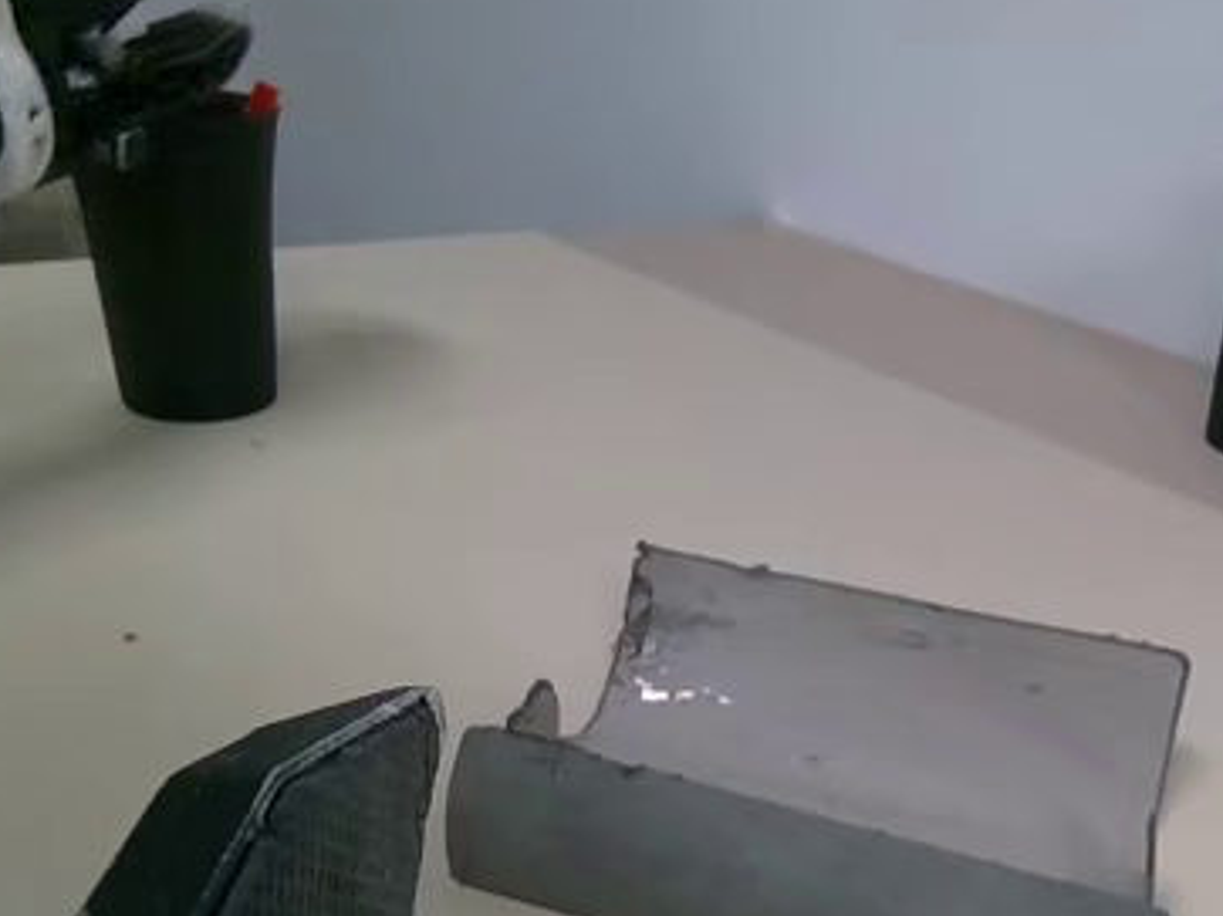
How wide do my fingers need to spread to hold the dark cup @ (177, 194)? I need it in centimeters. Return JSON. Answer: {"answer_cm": 6.2}
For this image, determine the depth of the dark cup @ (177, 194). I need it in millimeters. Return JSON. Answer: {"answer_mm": 464}
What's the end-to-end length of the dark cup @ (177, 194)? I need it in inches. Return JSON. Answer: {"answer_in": 4.6}
